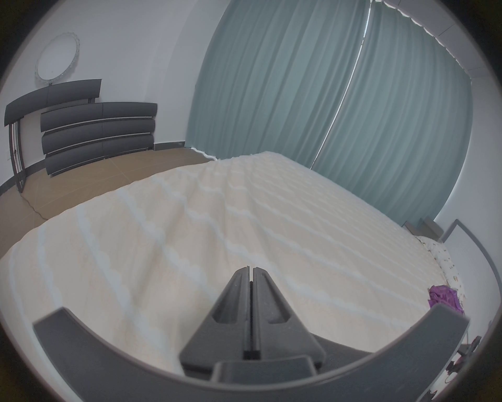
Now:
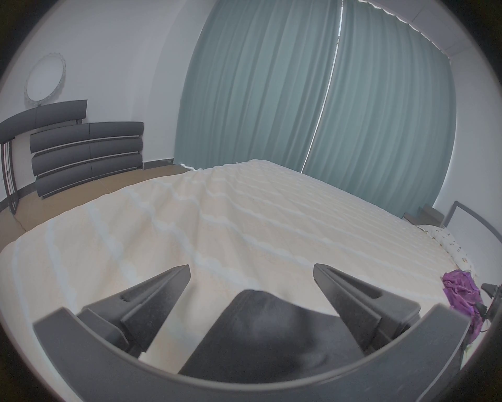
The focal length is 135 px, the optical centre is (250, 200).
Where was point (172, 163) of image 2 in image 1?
[184, 146]
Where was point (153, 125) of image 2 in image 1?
[166, 107]
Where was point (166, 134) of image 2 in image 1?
[179, 116]
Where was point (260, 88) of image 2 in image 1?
[279, 78]
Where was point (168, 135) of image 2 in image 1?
[181, 118]
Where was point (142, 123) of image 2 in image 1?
[156, 105]
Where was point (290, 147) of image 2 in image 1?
[303, 142]
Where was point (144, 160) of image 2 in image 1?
[156, 141]
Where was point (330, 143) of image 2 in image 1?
[343, 143]
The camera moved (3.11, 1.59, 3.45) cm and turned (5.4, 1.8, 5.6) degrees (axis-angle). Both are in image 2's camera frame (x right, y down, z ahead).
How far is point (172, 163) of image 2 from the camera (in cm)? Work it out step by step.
In image 1: (184, 146)
Lens distortion: too large to triangulate
Depth by eye ≈ 172.4 cm
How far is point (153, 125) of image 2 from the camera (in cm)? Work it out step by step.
In image 1: (166, 107)
Lens distortion: too large to triangulate
Depth by eye ≈ 122.0 cm
